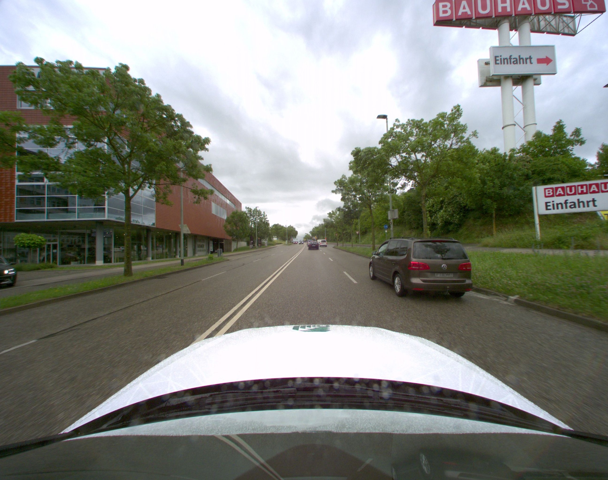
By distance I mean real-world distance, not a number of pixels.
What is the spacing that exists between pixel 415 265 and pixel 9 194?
32.0 meters

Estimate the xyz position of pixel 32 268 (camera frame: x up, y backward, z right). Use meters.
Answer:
(-2.23, -17.30, -20.95)

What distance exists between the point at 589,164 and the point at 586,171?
655mm

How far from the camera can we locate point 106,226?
82.0 ft

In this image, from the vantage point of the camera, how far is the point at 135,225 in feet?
82.4

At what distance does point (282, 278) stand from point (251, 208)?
54.1 meters

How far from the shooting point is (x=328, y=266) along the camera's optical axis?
13.0m

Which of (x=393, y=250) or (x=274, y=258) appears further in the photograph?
(x=274, y=258)

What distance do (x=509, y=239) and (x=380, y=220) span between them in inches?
1436

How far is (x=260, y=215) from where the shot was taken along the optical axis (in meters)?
60.6

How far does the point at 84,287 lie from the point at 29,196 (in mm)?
19705

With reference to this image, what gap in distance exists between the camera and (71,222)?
20.9 meters

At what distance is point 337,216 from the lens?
4119cm

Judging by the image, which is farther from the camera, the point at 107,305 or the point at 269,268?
the point at 269,268

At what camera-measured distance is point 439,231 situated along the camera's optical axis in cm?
2753

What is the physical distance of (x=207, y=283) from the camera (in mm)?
9078

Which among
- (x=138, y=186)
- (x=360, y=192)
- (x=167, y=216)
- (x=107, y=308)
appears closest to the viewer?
(x=107, y=308)

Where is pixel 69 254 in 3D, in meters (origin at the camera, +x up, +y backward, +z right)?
(-1.90, -27.87, -29.32)

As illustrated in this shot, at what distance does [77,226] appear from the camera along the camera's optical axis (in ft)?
78.9

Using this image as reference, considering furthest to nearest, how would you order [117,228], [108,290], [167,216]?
[167,216] → [117,228] → [108,290]

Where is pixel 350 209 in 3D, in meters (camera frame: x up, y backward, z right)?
(3.99, -31.13, 5.82)

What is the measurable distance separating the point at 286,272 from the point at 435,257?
22.6 ft

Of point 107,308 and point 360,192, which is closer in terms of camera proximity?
point 107,308
